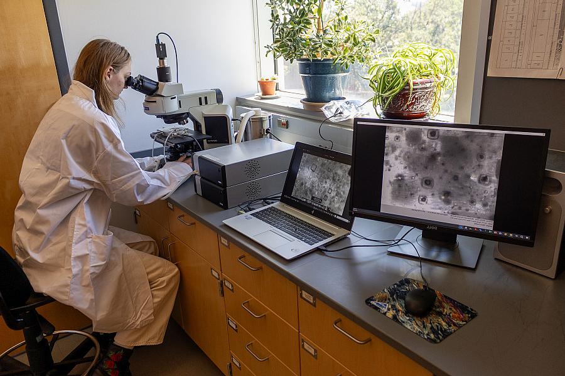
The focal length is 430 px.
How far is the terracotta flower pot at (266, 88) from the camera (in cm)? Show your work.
Edge pixels: (258, 84), (276, 84)
Actual span ≈ 11.4 cm
Span in the image = 276 - 258 = 18 px
Distance from the camera = focal length × actual span / span in the image = 430 × 11.4 / 18 = 272.3 cm
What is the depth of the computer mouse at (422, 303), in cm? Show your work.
Edge pixels: (404, 301), (435, 301)
Actual span ≈ 7.9 cm
Span in the image = 435 - 404 = 31 px
Distance from the camera = focal length × actual span / span in the image = 430 × 7.9 / 31 = 109.6 cm
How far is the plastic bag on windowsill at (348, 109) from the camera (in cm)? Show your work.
Edge pixels: (322, 112), (368, 103)
Actual span ≈ 22.9 cm
Span in the image = √((368 - 322)² + (112 - 103)²) = 47 px
Distance from the camera = focal length × actual span / span in the image = 430 × 22.9 / 47 = 209.5 cm
